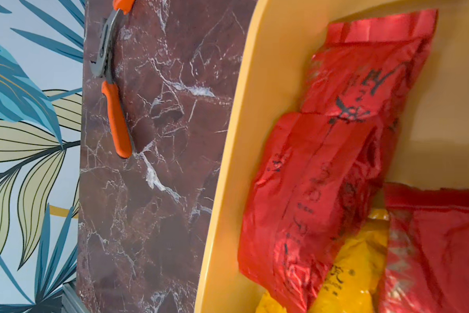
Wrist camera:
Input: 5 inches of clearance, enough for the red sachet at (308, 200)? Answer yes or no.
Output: Yes
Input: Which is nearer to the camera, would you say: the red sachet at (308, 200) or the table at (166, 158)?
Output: red sachet
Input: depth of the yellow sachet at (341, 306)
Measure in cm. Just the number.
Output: 13.6
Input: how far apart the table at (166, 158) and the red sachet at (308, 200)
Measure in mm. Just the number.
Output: 195
